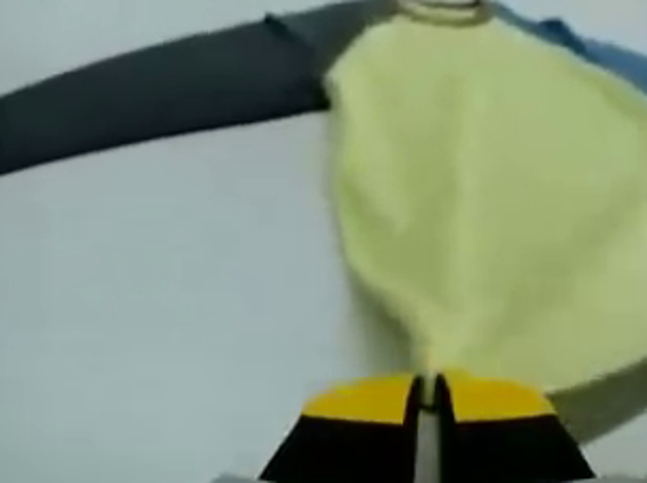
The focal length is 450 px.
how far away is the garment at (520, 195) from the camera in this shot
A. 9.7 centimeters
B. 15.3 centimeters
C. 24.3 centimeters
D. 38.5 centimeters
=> C
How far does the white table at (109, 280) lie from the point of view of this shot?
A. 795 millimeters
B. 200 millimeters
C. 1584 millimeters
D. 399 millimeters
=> B
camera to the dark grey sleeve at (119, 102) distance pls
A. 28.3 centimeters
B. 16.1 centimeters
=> A
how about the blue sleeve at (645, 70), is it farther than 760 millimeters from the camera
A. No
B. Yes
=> A
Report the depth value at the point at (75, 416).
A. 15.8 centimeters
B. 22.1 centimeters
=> A
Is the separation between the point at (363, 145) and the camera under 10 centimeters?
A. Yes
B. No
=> B
